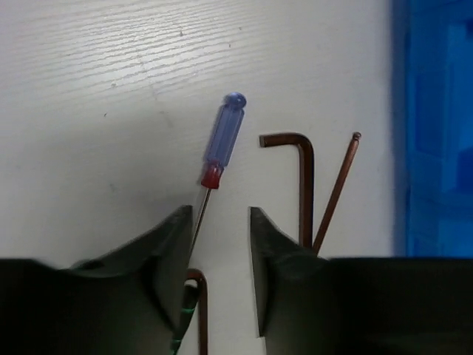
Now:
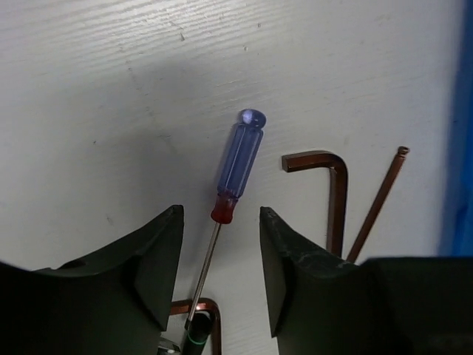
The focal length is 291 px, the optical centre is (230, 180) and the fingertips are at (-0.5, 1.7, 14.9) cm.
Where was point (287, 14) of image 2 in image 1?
[262, 22]
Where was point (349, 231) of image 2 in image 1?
[318, 206]
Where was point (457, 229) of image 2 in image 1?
[407, 209]
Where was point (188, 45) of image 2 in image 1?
[185, 40]
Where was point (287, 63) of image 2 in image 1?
[262, 59]
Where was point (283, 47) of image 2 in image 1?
[259, 47]
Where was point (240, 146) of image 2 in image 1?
[226, 122]
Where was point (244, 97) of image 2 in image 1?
[228, 83]
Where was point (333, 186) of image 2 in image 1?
[302, 162]
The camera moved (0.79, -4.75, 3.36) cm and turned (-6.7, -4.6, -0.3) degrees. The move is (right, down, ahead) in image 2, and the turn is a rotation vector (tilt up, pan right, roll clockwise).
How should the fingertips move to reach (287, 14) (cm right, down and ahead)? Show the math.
Match in image 1: (262, 22)
Lens distortion: small
Without the rotation = (262, 22) rotated by (6.7, 4.6, 0.3) degrees = (290, -28)
Shift in y = -28 - 14 = -42 px
Pixels from centre = -28 - 180 = -208 px
Depth = (focal length * move down - pixels from centre * move ahead) / shift = (291 * (-4.75) - (-208) * 3.36) / (-42) = (-1382.25 - (-698.88)) / (-42) = -683.37 / (-42) = 16.3 cm
Right of the camera = (x - centre x) * depth / focal length = (287 - 230) * 16.3 / 291 = 3.2 cm
Down from the camera = (y - centre y) * depth / focal length = (14 - 180) * 16.3 / 291 = -9.3 cm
Offset = (right, down, depth) - fingertips = (3.2, -9.3, 16.3) - (-0.5, 1.7, 14.9) = (3.7, -11.0, 1.4) cm
Is that point where the fingertips would close? no
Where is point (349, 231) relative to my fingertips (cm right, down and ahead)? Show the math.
Match in image 1: (318, 206)
Lens distortion: small
Without the rotation = (318, 206) rotated by (6.7, 4.6, 0.3) degrees = (344, 173)
Shift in y = 173 - 231 = -58 px
Pixels from centre = 173 - 180 = -7 px
Depth = (focal length * move down - pixels from centre * move ahead) / shift = (291 * (-4.75) - (-7) * 3.36) / (-58) = (-1382.25 - (-23.52)) / (-58) = -1358.73 / (-58) = 23.4 cm
Right of the camera = (x - centre x) * depth / focal length = (349 - 230) * 23.4 / 291 = 9.6 cm
Down from the camera = (y - centre y) * depth / focal length = (231 - 180) * 23.4 / 291 = 4.1 cm
Offset = (right, down, depth) - fingertips = (9.6, 4.1, 23.4) - (-0.5, 1.7, 14.9) = (10.1, 2.4, 8.5) cm
Is that point where the fingertips would close? no
